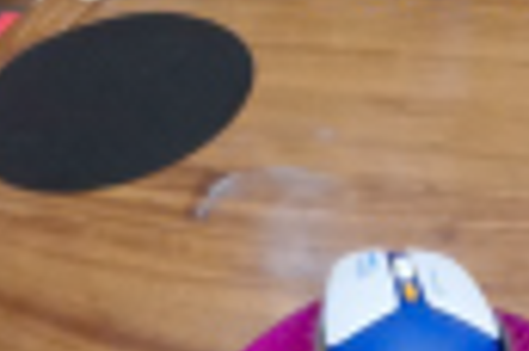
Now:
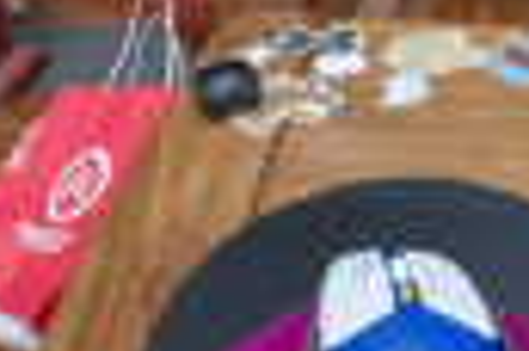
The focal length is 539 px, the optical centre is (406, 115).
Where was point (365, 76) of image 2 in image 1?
out of view
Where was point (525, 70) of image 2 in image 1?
out of view
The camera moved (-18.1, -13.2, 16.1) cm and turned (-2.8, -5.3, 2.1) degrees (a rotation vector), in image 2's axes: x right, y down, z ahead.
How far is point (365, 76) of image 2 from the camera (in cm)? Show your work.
Same point in image 1: out of view, so can't triangulate
Depth by eye ~ 34.7 cm
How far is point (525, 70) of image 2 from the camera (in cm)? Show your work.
Same point in image 1: out of view, so can't triangulate
Depth by eye ~ 35.4 cm
